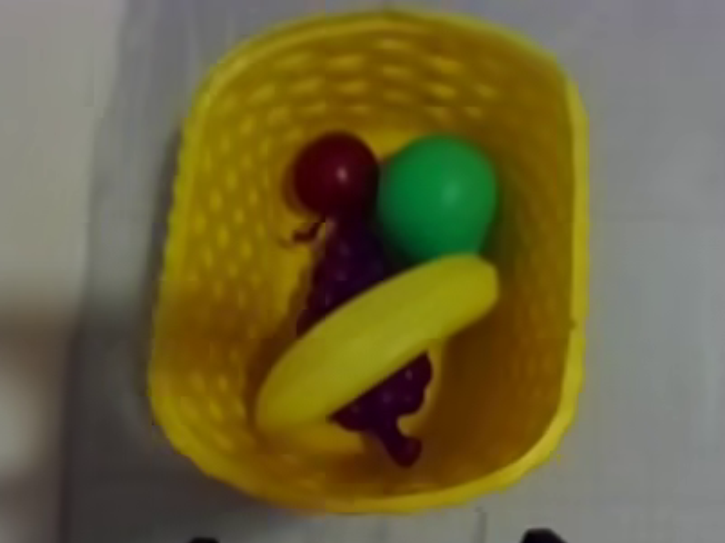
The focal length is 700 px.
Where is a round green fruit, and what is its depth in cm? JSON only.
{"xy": [438, 196], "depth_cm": 32.9}
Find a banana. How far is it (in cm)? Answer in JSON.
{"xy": [371, 335], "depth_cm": 31.5}
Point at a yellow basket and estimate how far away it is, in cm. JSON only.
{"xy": [554, 317], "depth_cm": 29.4}
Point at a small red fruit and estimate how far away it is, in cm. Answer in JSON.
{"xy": [335, 171], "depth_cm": 35.0}
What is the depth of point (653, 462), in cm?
36.5
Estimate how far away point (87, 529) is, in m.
0.421
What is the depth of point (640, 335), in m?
0.374
